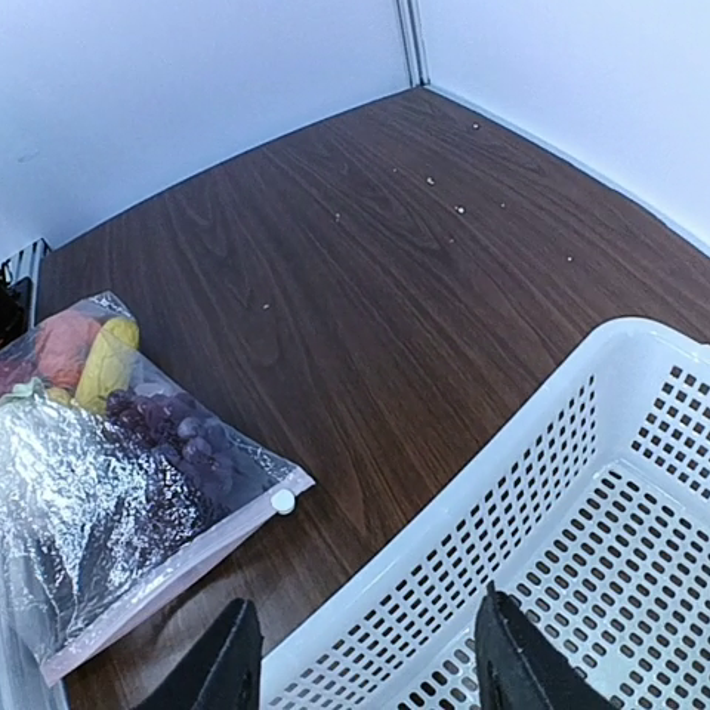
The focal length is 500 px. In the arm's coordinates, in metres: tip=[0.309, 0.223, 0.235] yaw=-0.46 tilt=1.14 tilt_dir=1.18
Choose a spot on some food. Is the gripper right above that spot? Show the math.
Food: at (110, 363)
Going straight down, the gripper lands at: (427, 681)
Offset right in the image ≈ -0.246 m
Offset up in the image ≈ 0.233 m
Image right, in the arm's axes = (cos(yaw), sin(yaw)) = (cos(-0.46), sin(-0.46)) = (0.896, -0.444)
Image up, in the arm's axes = (-sin(yaw), cos(yaw)) = (0.444, 0.896)
Move = offset right * image right + offset up * image up = -0.246 * (0.896, -0.444) + 0.233 * (0.444, 0.896) = (-0.117, 0.318) m
Target = tip + move = (0.309, 0.223) + (-0.117, 0.318) = (0.192, 0.541) m
Length of the move = sqrt((-0.117)^2 + 0.318^2) = 0.339 m
Lined up (within 0.02 m)? 0.339 >= 0.02, so no
